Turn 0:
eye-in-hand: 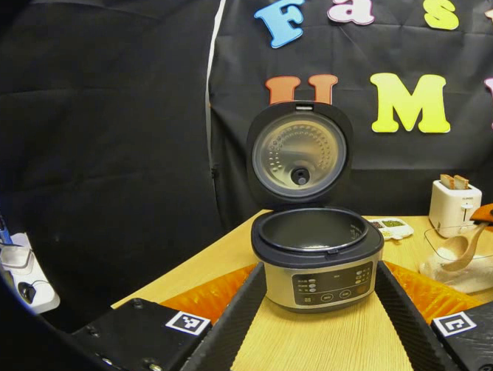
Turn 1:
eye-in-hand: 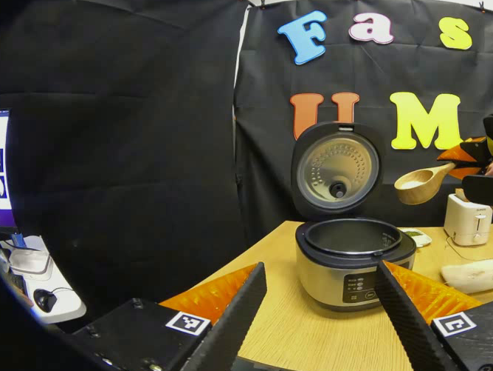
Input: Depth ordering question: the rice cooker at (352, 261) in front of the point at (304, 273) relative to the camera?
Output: yes
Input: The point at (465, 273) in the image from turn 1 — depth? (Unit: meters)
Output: The point at (465, 273) in the image from turn 1 is at a depth of 0.34 m.
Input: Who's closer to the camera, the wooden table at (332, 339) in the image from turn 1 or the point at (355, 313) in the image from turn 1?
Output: Of the wooden table at (332, 339) in the image from turn 1 and the point at (355, 313) in the image from turn 1, the camera is closer to the wooden table at (332, 339) in the image from turn 1.
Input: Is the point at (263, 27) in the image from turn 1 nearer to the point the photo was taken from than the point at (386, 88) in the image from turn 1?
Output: no
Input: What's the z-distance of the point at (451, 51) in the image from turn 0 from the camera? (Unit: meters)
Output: The distance between the lens and the point at (451, 51) in the image from turn 0 is 0.55 m.
